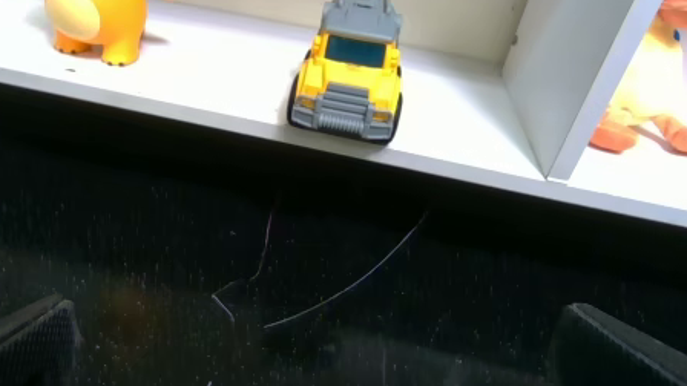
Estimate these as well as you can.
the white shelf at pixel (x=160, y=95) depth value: 11.9 in
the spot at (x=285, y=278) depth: 12.8 in
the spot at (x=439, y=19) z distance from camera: 17.5 in
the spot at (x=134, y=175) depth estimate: 15.1 in
